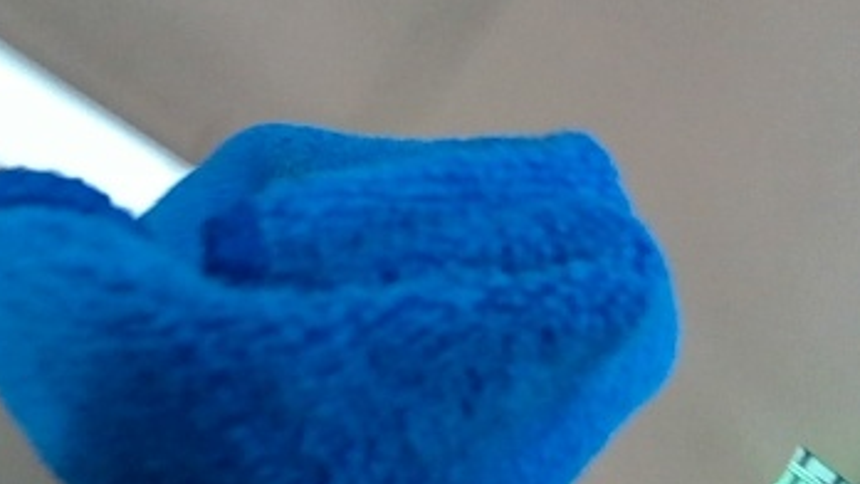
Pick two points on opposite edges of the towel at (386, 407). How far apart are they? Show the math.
True size ≈ 5.6 cm
Edge pixels: (6, 407), (641, 407)
Size in pixels = 641 − 6 = 635 px
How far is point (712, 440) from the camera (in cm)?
63.6
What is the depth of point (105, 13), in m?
0.469
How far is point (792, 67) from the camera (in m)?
0.609
